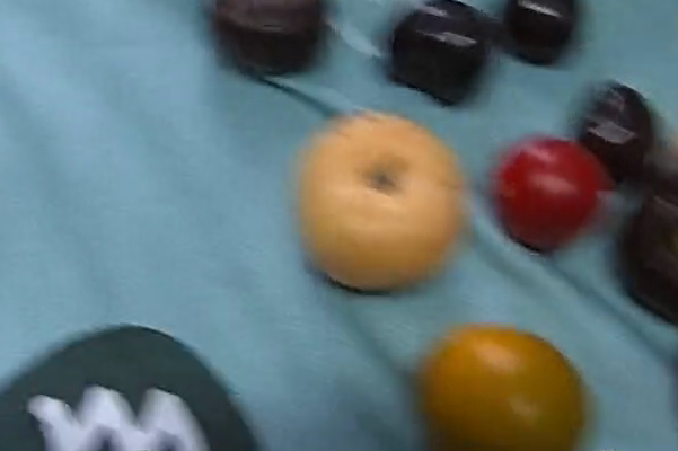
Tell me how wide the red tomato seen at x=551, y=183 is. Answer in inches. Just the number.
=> 1.1
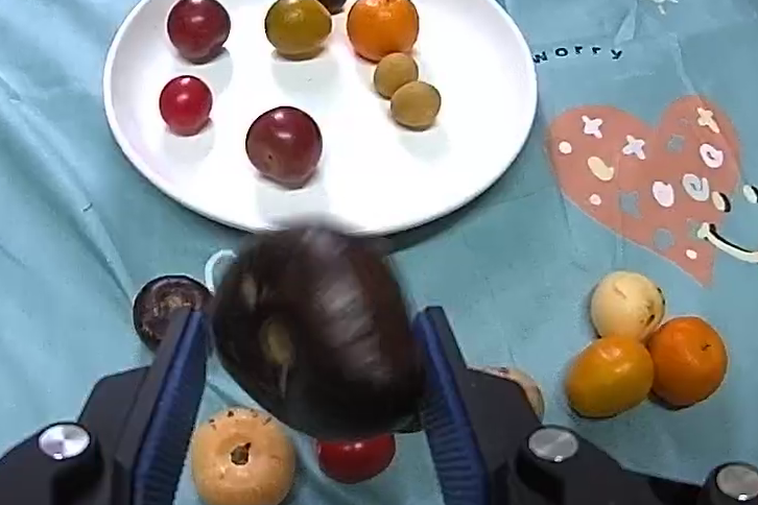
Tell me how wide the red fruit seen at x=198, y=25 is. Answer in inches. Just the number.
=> 1.6
